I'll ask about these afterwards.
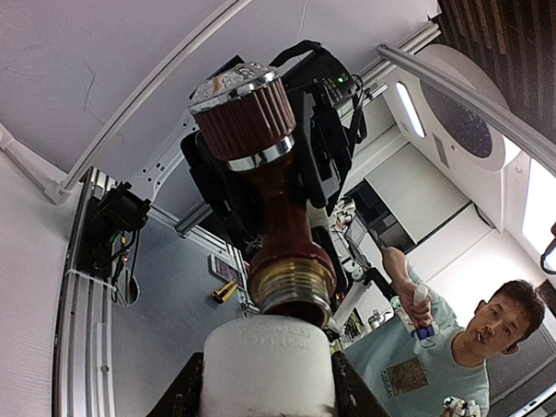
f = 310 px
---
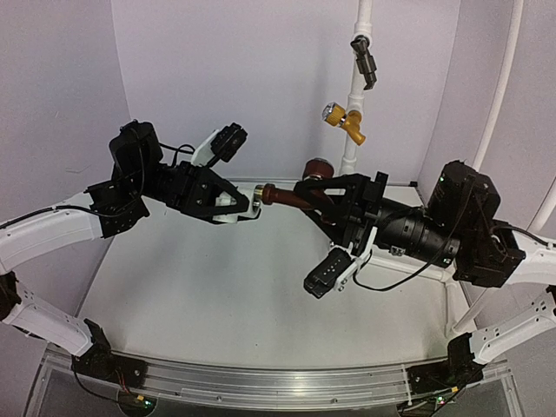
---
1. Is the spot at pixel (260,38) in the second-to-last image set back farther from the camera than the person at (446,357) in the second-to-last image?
Nope
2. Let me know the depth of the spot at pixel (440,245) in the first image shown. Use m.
4.336
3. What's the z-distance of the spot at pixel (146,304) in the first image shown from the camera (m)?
0.576
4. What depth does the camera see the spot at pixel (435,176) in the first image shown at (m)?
4.802
